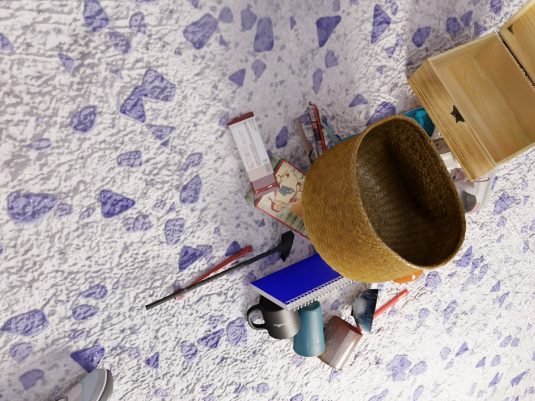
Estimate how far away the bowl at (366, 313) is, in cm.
132.1
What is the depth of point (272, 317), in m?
1.120
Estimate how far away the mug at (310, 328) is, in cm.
123.5
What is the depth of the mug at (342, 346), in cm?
131.5
